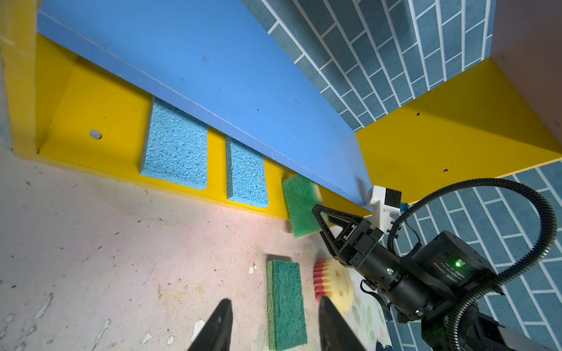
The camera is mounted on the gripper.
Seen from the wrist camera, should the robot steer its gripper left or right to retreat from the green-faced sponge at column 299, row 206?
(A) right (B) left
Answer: (B) left
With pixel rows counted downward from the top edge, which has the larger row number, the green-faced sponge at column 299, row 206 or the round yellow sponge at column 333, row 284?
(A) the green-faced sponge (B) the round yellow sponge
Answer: (B) the round yellow sponge
